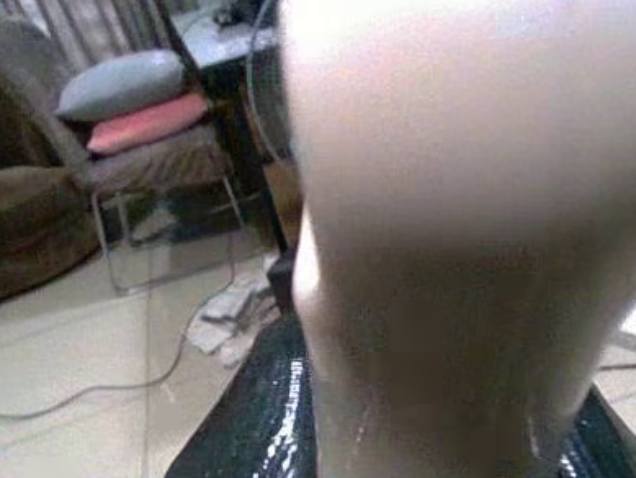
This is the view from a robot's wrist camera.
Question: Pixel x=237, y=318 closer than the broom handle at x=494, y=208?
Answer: no

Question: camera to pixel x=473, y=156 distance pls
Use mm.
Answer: about 48mm

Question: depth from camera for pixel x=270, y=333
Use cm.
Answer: about 8.3cm

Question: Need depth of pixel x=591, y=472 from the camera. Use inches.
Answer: about 2.3in

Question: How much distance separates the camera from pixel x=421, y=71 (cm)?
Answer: about 4.8cm

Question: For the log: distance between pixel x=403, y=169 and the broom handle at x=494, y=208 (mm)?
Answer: about 7mm

